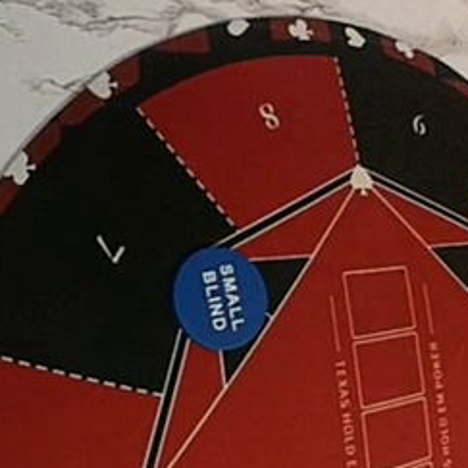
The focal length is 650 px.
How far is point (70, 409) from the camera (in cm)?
26.6
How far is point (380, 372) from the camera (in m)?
0.323
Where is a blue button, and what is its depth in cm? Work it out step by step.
Pixel: (220, 286)
Opposite edges: (220, 249), (220, 349)
Size in pixels = 349 − 249 = 100 px
Physical size ≈ 4.7 cm
Distance = focal length × physical size / size in pixels = 650 × 4.7 / 100 = 30.6 cm
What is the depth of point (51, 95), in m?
0.305
